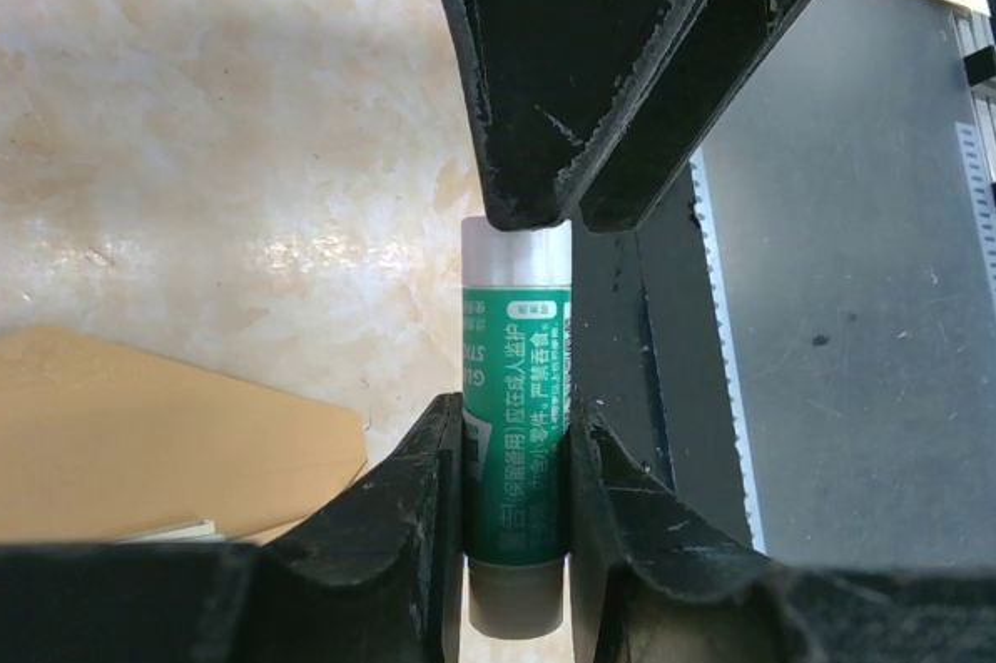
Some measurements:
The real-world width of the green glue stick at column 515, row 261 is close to 1.7 cm.
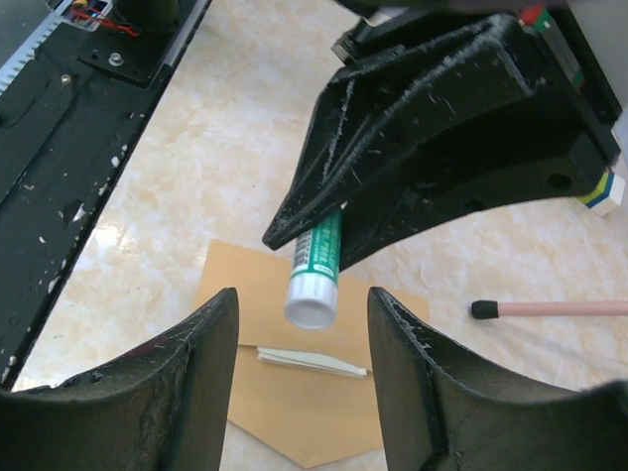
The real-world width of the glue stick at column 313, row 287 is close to 1.7 cm.
